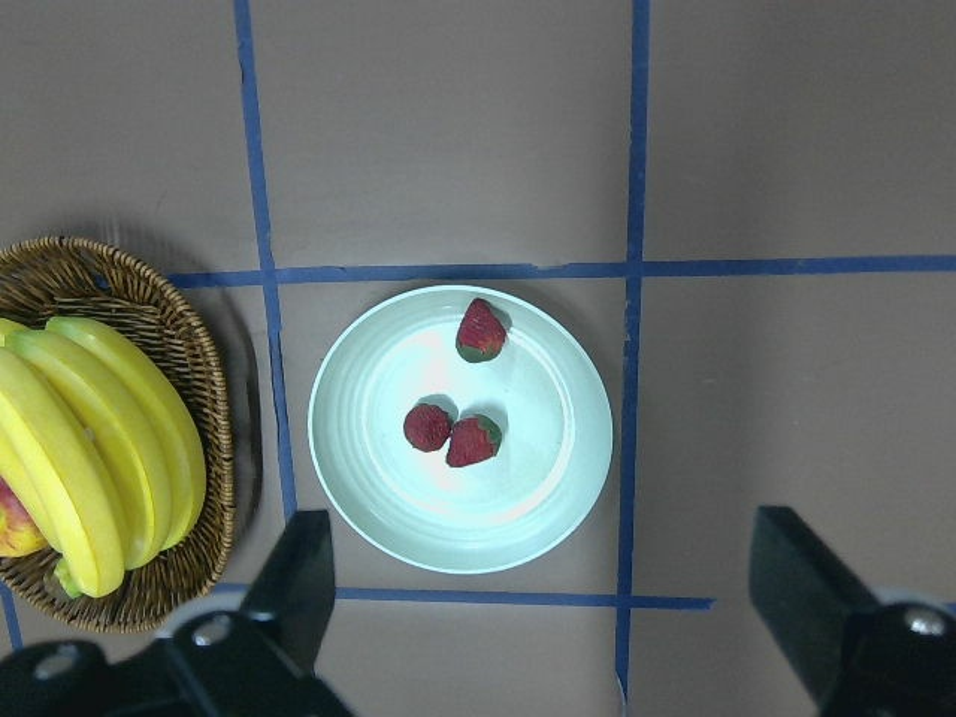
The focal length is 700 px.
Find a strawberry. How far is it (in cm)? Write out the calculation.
Location: (480, 339)
Edge pixels: (469, 362), (491, 313)
Apparent size = sqrt((491 - 469)^2 + (362 - 313)^2) = 54 px
Physical size ≈ 3.3 cm
Depth = focal length * physical size / apparent size = 700 * 3.3 / 54 = 42.8 cm
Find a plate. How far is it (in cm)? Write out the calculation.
Location: (496, 514)
Edge pixels: (308, 429), (611, 429)
Apparent size = 611 - 308 = 303 px
Physical size ≈ 19.5 cm
Depth = focal length * physical size / apparent size = 700 * 19.5 / 303 = 45.0 cm
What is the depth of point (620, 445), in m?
0.47
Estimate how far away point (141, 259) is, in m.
0.46
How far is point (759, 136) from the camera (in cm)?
41.1
